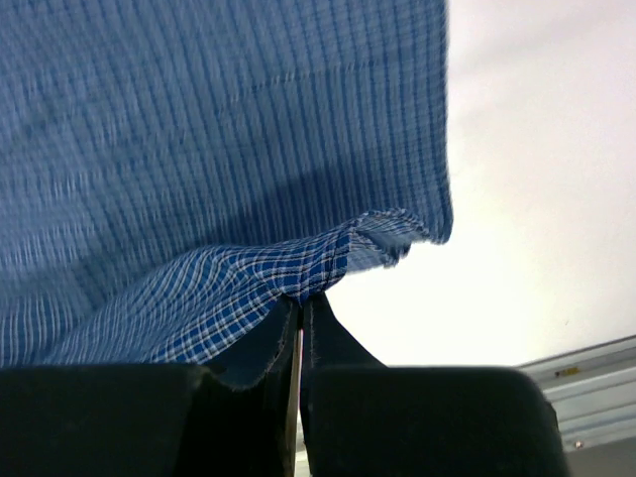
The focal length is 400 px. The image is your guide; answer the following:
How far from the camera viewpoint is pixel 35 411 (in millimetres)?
32

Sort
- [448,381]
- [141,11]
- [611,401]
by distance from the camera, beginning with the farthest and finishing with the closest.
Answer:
[611,401] > [141,11] > [448,381]

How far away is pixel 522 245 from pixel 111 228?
0.964 feet

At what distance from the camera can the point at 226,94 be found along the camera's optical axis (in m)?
0.238

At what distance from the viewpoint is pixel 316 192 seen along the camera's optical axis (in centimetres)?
26.4

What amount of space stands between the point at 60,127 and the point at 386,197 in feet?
0.683

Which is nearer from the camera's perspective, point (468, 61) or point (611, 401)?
point (468, 61)

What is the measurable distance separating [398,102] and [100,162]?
19.0 centimetres

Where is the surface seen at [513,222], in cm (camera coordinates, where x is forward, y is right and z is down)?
(28.7, 14.1, -1.2)

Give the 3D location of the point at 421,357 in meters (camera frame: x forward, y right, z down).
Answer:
(0.337, 0.088, 0.101)

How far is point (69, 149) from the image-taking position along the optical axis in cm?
24.6

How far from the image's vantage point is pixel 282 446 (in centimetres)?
6.6

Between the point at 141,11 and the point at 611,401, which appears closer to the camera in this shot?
the point at 141,11

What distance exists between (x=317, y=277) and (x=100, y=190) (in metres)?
0.187

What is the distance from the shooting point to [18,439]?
0.031m

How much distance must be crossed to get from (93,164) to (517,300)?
32.2 cm

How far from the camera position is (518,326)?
32.6 cm

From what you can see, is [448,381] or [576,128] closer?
[448,381]

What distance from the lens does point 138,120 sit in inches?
9.45

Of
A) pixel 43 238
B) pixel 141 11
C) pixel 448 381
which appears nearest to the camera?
pixel 448 381

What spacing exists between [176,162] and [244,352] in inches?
7.82

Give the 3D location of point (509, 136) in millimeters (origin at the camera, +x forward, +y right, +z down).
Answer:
(261, 126, -67)

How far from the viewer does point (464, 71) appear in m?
0.244
